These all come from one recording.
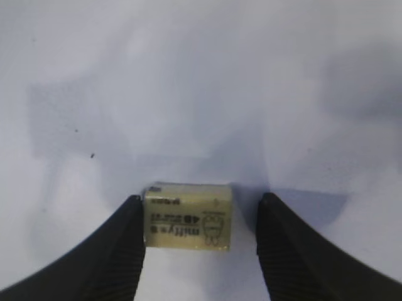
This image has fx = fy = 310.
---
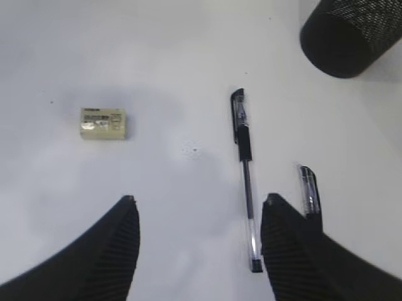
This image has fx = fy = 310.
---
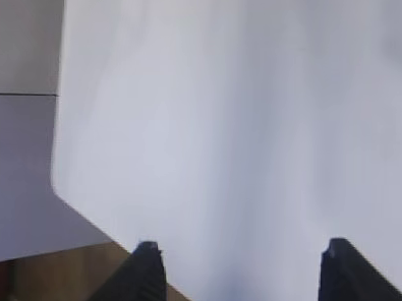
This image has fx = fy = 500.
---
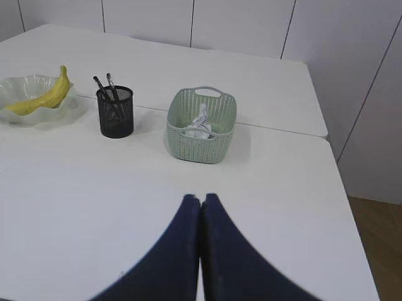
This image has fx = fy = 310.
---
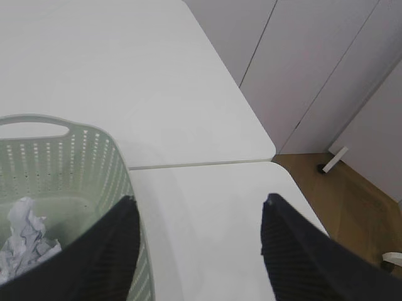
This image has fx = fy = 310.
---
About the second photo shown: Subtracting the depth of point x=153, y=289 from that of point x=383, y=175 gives 0.076 meters.
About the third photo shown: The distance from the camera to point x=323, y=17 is 0.311 meters.
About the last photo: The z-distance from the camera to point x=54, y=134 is 0.396 meters.
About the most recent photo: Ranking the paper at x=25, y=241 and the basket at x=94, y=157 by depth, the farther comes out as the basket.
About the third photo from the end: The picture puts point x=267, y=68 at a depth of 0.354 meters.
